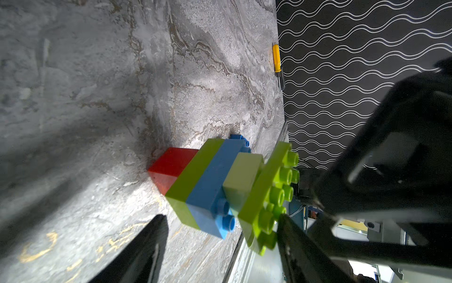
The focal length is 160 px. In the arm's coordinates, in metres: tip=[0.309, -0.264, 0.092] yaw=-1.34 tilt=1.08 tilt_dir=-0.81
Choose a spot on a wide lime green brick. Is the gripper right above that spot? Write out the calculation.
Wide lime green brick: at (266, 195)
Spot straight below the gripper: (222, 223)
Error right in the image ≈ 0.002 m
Error up in the image ≈ 0.020 m
Image right, in the arm's axes = (cos(yaw), sin(yaw)) = (cos(-1.34), sin(-1.34)) = (0.229, -0.973)
Image up, in the arm's axes = (-sin(yaw), cos(yaw)) = (0.973, 0.229)
Move = error right * image right + error up * image up = 0.002 * (0.229, -0.973) + 0.020 * (0.973, 0.229) = (0.020, 0.003) m
New position = tip + move = (0.309, -0.264) + (0.020, 0.003) = (0.329, -0.261) m
Length of the move = sqrt(0.020^2 + 0.003^2) = 0.02022 m
Lined up (within 0.02 m)? 0.02022 >= 0.02, so no
